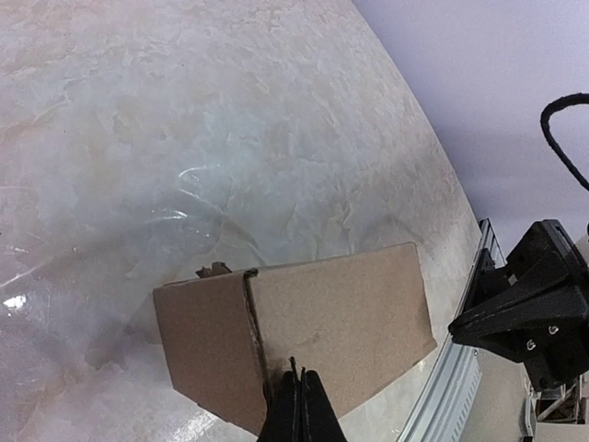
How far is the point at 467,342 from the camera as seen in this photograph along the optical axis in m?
0.147

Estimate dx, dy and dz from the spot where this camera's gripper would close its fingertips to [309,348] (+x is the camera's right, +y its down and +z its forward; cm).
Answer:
(0.4, -0.8, 1.0)

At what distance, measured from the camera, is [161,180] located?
19.6 cm

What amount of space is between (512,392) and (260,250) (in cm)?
65.2

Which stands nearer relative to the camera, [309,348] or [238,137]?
[309,348]

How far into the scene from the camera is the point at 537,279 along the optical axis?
142 mm

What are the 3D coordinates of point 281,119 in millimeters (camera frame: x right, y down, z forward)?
(-13, -94, 289)

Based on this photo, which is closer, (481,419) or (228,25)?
(228,25)

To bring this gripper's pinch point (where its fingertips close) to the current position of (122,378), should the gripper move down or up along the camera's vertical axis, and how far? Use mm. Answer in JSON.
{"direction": "down", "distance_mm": 34}

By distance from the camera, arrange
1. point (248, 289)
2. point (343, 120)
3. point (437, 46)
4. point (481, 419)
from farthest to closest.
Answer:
point (437, 46)
point (481, 419)
point (343, 120)
point (248, 289)

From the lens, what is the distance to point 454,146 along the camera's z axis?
2.038 feet

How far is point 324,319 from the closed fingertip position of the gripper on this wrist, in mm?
25

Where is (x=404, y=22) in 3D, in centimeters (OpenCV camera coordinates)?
(22.8, -41.7, 56.8)

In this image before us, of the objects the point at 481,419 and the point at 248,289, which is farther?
the point at 481,419

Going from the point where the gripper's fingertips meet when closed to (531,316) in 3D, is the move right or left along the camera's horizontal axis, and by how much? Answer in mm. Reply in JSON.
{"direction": "right", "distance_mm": 119}

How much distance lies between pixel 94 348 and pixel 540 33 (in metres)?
0.748

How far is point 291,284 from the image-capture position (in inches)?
4.23

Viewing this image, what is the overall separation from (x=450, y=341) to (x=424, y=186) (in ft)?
0.726

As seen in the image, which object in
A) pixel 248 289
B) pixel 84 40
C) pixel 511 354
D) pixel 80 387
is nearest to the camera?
pixel 248 289

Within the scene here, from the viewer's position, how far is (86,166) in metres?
0.165

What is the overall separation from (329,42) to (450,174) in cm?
32.3

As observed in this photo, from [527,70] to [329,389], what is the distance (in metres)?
0.652

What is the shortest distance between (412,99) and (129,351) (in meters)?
0.580

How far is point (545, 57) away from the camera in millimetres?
425

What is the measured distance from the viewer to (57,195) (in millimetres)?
149

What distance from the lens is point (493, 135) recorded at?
1.830 ft

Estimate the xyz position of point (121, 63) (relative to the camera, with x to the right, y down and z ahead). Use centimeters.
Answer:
(-12.8, -11.6, 19.7)
